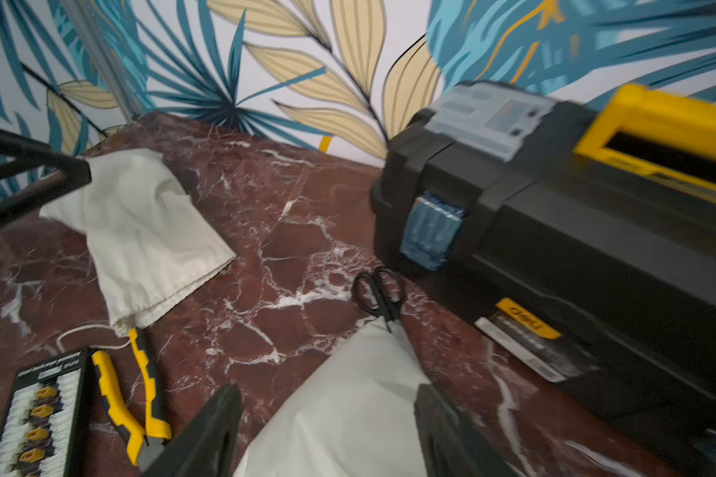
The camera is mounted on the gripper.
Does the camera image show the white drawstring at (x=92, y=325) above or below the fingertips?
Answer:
above
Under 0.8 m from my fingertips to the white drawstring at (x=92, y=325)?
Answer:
yes
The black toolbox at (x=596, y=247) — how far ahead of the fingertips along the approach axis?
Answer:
11.0 cm
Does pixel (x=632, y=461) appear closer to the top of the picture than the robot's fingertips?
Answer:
no
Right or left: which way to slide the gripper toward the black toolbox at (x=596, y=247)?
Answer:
right
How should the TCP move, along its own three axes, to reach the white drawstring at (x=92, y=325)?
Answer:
27.2 cm left, 13.5 cm down, 17.8 cm forward
